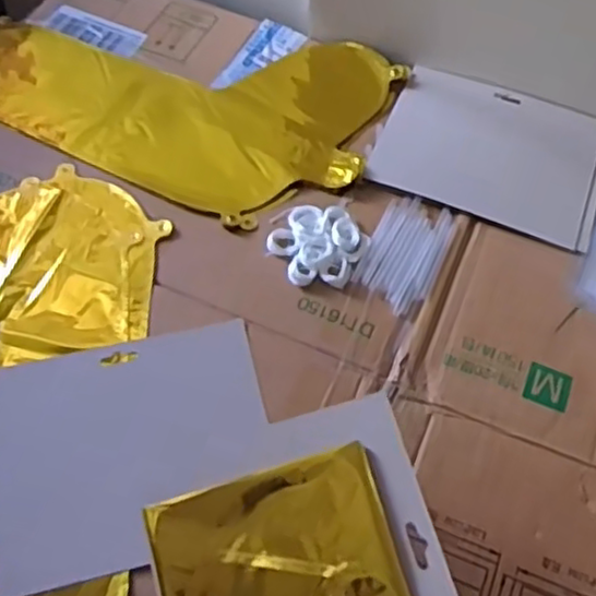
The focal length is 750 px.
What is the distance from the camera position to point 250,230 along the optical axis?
2.069ft

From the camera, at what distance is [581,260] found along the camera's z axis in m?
0.627

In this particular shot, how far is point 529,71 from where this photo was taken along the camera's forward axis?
0.722 meters

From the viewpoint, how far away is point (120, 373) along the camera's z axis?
566 millimetres

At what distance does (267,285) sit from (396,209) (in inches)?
5.31

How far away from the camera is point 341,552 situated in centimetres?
43.5

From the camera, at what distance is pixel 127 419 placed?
0.558 metres

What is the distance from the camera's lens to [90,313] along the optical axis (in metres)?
0.588

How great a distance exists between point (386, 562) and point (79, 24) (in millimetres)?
598

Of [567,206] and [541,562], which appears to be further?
[567,206]

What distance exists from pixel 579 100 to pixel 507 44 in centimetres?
9.0

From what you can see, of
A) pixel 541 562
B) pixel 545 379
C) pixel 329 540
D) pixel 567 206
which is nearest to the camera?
pixel 329 540

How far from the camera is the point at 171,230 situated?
629 millimetres

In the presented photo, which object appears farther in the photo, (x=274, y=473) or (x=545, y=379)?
(x=545, y=379)

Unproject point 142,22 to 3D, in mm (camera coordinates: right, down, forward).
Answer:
(-158, -281, 768)

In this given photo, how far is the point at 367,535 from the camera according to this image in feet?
1.437

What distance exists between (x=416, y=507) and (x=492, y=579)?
0.336 ft

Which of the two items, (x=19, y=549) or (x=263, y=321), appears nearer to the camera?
(x=19, y=549)

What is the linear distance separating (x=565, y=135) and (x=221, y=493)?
0.481 meters

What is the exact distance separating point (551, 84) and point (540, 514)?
0.421 m

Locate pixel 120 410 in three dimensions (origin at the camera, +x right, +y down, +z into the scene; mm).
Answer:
(-131, 84, 559)

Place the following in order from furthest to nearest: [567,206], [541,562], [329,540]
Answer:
1. [567,206]
2. [541,562]
3. [329,540]

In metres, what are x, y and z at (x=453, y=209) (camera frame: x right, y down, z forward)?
(0.137, -0.078, 0.652)
